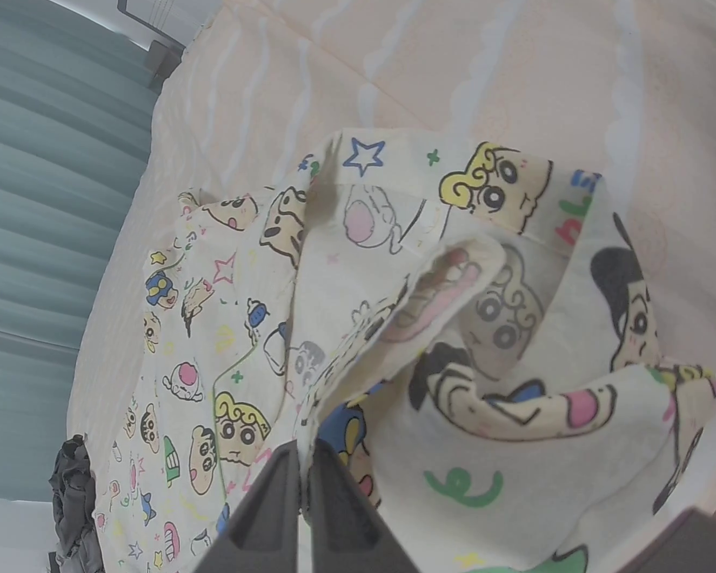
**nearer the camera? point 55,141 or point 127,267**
point 127,267

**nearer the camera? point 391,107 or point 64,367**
point 391,107

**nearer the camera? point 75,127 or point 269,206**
point 269,206

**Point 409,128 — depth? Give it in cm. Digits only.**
14

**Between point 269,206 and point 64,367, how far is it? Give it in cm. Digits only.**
192

